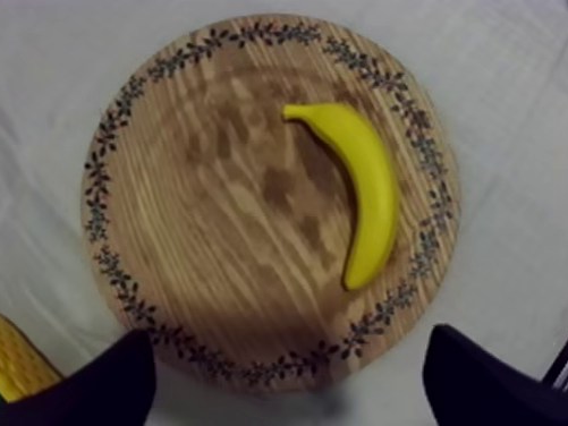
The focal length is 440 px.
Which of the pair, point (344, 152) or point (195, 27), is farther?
point (195, 27)

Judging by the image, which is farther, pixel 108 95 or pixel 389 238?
pixel 108 95

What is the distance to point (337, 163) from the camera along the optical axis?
0.368 metres

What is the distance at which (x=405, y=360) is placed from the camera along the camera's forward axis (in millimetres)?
348

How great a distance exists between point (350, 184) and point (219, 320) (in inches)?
6.30

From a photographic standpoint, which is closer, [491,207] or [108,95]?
[491,207]

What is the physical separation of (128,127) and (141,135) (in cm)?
1.6

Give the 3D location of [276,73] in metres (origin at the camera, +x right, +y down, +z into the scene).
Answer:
(-0.007, -0.126, 0.381)

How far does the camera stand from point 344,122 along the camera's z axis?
0.352 m

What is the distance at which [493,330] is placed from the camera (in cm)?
34.1

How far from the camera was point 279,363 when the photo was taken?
0.355 metres

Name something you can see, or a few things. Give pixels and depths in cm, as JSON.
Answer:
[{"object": "board", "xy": [208, 227], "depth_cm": 37.6}, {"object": "banana", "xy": [373, 187], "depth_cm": 33.9}]

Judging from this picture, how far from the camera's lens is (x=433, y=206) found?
13.64 inches

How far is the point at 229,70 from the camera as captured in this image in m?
0.385

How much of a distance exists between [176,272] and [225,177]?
9.4 cm

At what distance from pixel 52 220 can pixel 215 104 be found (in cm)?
19.9

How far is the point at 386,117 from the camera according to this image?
1.186ft

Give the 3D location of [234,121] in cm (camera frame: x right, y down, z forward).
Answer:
(-4.4, -8.1, 38.3)
